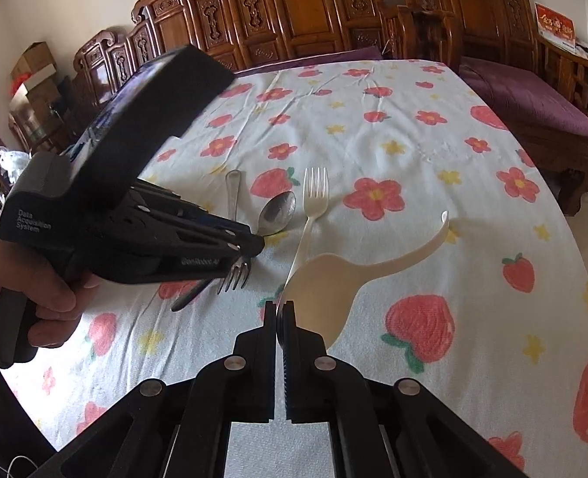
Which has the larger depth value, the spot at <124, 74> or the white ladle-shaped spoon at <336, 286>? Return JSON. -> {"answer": "spot at <124, 74>"}
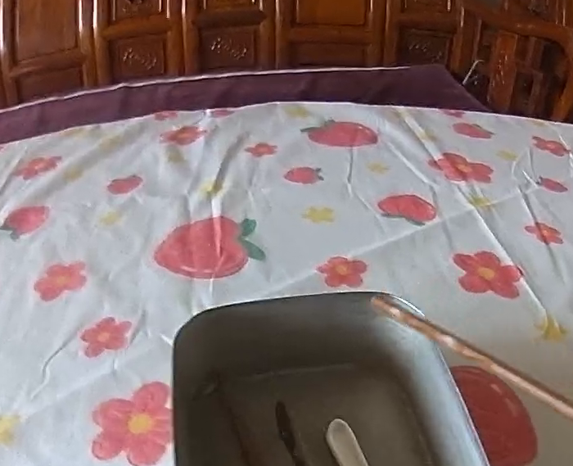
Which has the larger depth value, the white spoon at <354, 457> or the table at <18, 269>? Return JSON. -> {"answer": "table"}
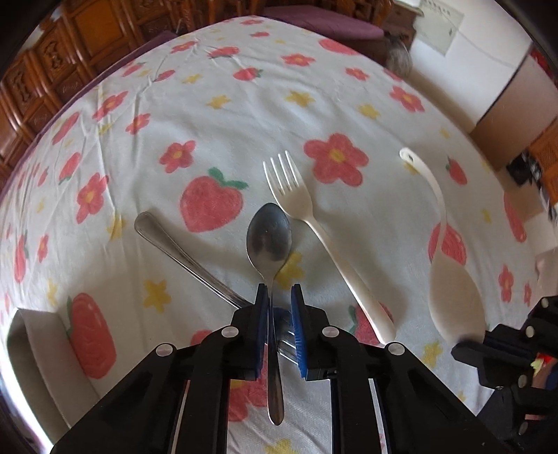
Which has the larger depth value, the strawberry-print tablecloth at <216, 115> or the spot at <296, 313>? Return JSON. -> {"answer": "strawberry-print tablecloth at <216, 115>"}
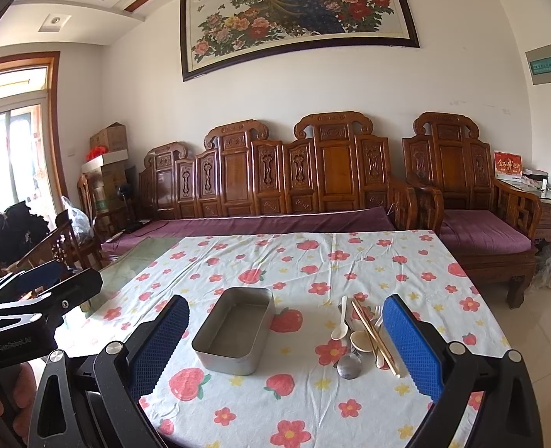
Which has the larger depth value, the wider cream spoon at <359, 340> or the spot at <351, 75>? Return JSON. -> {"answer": "spot at <351, 75>"}
